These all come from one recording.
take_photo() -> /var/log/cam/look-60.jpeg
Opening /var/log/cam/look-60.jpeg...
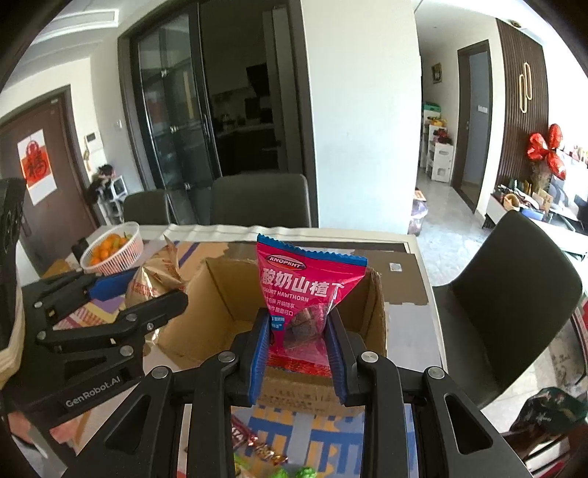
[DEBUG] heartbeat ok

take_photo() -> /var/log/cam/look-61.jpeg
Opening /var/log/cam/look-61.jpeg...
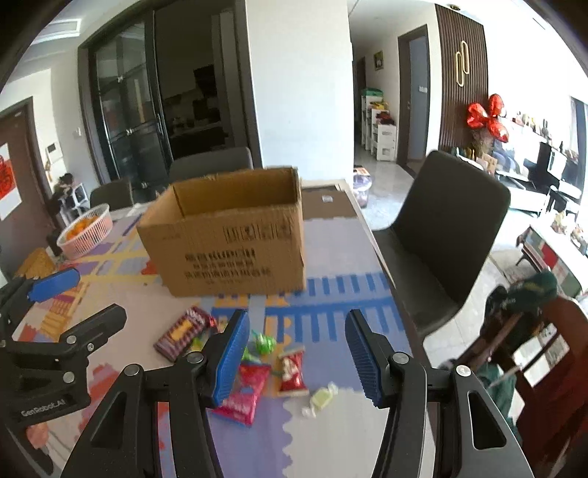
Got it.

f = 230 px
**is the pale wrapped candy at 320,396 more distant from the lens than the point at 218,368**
Yes

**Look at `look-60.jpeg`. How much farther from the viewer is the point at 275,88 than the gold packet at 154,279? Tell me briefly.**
Close to 3 ft.

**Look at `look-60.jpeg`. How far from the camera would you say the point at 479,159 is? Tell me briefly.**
About 7 ft.

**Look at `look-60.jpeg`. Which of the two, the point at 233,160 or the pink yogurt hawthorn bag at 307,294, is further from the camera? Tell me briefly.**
The point at 233,160 is further away.

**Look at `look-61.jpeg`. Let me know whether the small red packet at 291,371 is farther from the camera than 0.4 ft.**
Yes

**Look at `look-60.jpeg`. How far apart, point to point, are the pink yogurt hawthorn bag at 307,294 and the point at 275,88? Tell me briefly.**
About 5 ft, straight-line.

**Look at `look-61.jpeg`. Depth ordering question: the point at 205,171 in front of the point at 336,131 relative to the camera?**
Yes

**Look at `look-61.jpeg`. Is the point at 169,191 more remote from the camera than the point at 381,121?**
No

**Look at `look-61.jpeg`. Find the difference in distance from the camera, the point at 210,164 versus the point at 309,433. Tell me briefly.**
2 ft, approximately.

